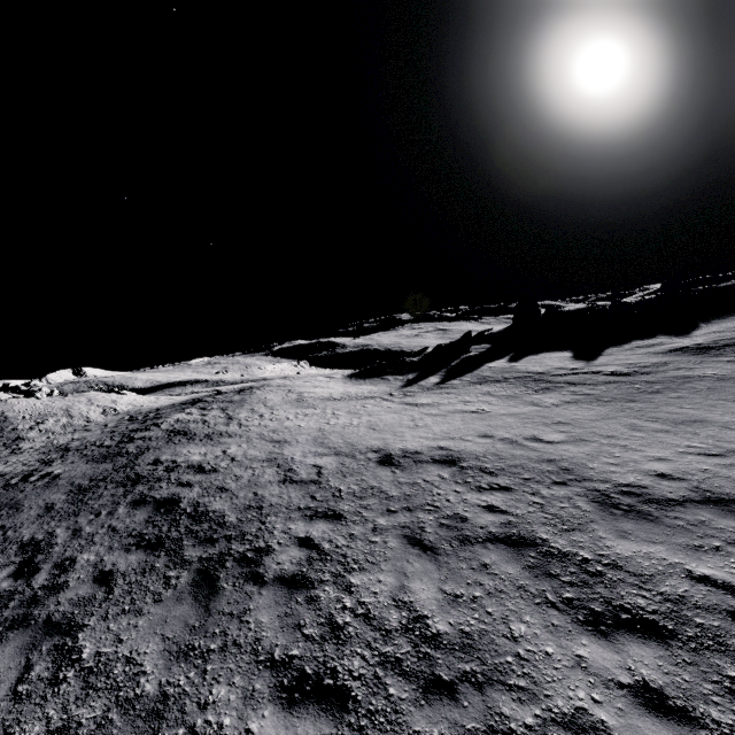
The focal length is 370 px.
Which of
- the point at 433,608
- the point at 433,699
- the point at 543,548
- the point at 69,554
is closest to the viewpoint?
the point at 433,699

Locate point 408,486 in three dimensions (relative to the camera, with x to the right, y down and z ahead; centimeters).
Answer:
(107, 313, 967)

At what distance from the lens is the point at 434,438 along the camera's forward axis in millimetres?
13344

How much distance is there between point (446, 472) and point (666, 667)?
20.1 ft

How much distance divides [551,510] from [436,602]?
11.5 feet

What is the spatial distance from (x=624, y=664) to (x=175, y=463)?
1384cm

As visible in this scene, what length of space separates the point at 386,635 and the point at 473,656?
1.23 m

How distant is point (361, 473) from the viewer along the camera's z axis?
1088 cm

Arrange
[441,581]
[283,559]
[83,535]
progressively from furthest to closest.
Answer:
1. [83,535]
2. [283,559]
3. [441,581]

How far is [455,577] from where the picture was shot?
6.25 m

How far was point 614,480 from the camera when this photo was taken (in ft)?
28.1

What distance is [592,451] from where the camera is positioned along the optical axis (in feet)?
33.9

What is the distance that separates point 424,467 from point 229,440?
9.24 meters

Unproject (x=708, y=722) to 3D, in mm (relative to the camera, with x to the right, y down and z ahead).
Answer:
(3469, 3621, 3744)

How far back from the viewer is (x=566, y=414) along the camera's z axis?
14445 mm

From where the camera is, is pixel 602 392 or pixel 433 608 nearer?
pixel 433 608

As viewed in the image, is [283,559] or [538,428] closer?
[283,559]

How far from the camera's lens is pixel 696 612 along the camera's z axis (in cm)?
495

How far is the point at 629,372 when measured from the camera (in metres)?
19.6

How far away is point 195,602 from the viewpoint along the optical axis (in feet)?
21.2

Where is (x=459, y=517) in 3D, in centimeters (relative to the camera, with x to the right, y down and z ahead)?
(200, 324, 795)

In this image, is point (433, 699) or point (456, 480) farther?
point (456, 480)

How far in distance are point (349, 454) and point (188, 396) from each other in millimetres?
32056
